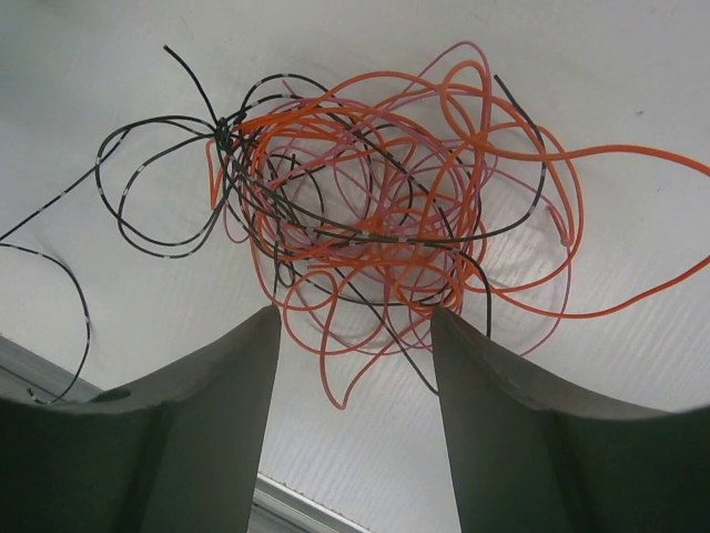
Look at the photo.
- Am I right that the surface at column 366, row 435 is closer to the camera than the surface at column 582, row 200, or not? Reply YES or NO.
= NO
- What is the Euclidean distance between the surface at column 582, row 200 and the surface at column 366, row 435 in inches?
= 7
- Depth estimate for the surface at column 396, row 220, please. (Unit: inches)
= 9
- Check whether the distance from the camera to the surface at column 659, row 406 exceeds 4 in. Reply YES or NO.
= YES
- Which one's further back, the surface at column 212, row 69 or the surface at column 280, row 505?
= surface at column 280, row 505
- What's the distance to the surface at column 340, row 56 from the camera position in inches?
= 8
